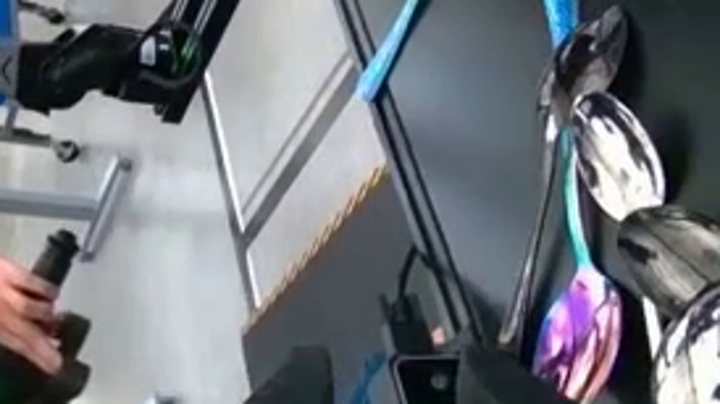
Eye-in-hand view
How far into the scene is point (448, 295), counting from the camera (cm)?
42.2 cm.
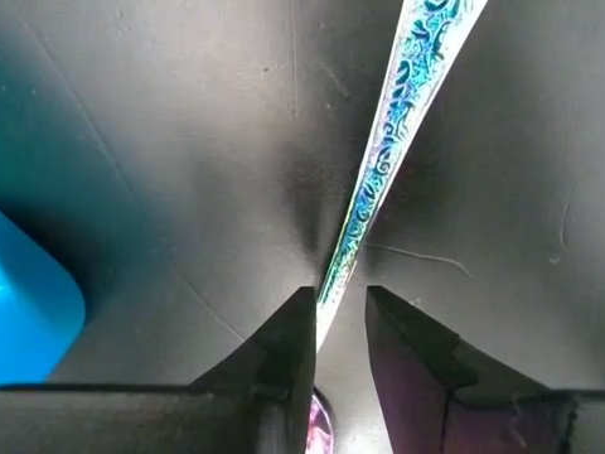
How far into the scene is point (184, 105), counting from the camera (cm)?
11.1 cm.
